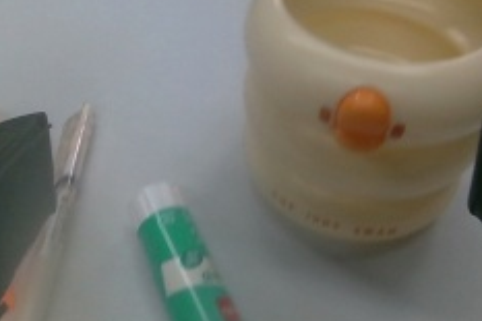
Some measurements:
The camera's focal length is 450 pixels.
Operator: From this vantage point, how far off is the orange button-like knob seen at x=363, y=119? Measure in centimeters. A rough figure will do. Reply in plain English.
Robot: Seen from the camera, the orange button-like knob seen at x=363, y=119 lies at a depth of 14 cm.
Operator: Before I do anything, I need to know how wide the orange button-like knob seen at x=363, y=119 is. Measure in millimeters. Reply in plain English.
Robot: To grasp the orange button-like knob seen at x=363, y=119, the gripper must open about 17 mm.
